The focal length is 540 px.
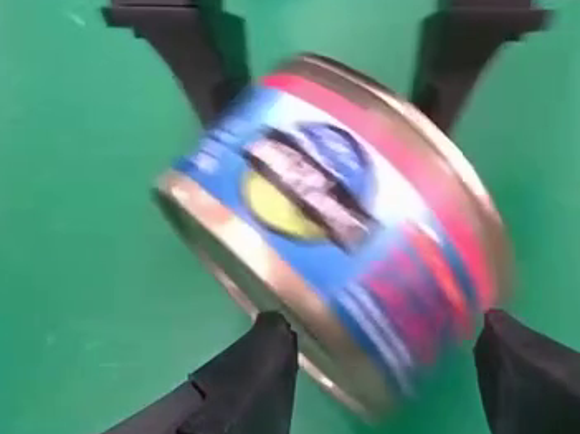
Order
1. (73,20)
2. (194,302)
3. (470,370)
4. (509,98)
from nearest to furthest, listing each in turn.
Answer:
(470,370)
(194,302)
(509,98)
(73,20)

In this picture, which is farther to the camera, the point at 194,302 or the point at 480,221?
the point at 194,302

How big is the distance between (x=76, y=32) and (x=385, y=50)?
0.165 meters

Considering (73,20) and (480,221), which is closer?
(480,221)

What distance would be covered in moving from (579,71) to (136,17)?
185mm

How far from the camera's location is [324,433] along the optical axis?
5.92 inches

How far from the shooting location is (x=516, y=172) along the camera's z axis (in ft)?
0.650

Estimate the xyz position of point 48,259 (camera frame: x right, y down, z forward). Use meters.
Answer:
(-0.089, 0.016, 0.205)

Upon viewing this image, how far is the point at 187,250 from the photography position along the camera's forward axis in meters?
0.198

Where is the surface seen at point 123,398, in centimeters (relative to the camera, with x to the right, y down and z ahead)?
(-5.1, 5.6, 16.7)

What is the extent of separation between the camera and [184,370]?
6.66 inches

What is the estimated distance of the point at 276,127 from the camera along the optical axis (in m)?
0.113

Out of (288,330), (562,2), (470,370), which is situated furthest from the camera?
(562,2)

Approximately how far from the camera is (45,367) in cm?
17.8

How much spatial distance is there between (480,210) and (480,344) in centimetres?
2.9

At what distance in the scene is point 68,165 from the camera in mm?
235

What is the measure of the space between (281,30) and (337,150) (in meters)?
0.184

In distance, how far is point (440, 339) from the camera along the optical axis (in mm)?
112

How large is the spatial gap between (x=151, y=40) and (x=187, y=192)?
61mm

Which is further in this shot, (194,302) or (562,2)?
(562,2)

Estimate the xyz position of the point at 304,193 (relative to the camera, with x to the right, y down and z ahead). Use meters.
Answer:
(0.003, -0.004, 0.106)

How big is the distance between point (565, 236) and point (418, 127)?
0.098 meters

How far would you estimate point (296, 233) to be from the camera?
0.105m
